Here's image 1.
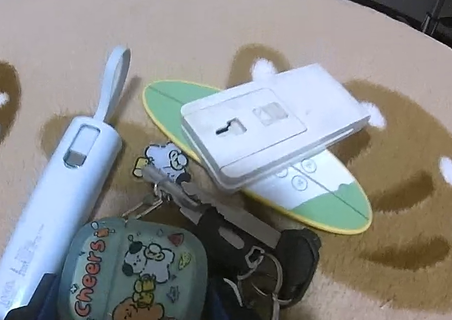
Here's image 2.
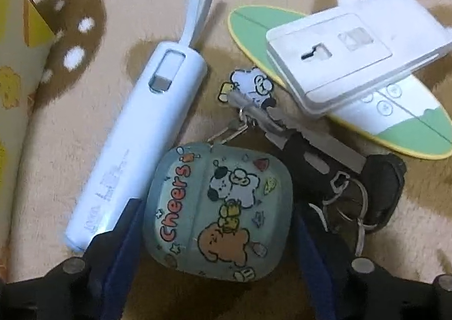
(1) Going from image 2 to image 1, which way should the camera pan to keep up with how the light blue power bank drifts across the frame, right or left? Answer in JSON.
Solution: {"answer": "left"}
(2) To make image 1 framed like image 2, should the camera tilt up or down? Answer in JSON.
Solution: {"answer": "down"}
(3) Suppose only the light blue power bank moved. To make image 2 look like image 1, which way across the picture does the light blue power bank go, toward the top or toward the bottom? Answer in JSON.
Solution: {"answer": "toward the bottom"}
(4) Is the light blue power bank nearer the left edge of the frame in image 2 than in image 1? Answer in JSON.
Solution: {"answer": "no"}
